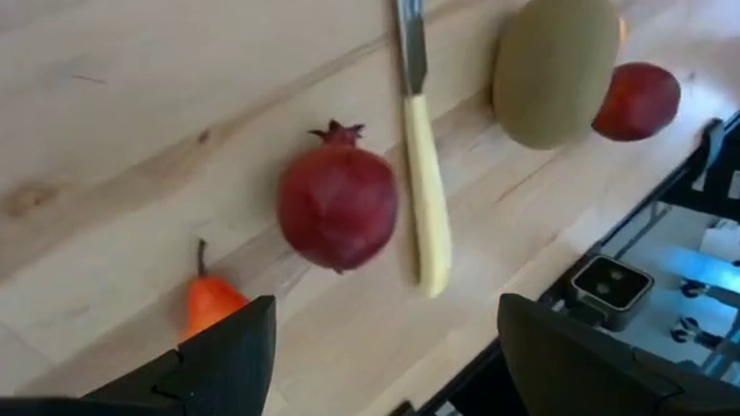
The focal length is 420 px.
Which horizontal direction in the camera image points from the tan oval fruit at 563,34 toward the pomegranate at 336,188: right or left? left
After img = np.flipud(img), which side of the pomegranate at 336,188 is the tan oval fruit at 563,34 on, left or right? right
